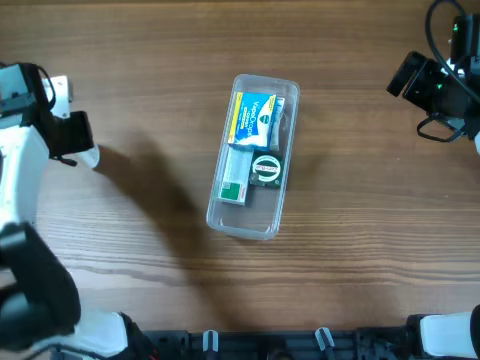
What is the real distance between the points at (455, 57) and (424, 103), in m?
0.11
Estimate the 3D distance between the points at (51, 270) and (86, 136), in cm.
35.9
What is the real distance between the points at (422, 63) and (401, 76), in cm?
3.3
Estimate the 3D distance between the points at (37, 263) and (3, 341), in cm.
9.3
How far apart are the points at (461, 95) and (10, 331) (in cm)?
53.2
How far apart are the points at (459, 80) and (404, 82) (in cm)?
10.8
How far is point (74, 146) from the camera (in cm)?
76.4
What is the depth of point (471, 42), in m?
0.54
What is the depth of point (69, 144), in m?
0.74
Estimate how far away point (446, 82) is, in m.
0.61
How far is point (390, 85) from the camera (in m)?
0.68
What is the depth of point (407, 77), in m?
0.68
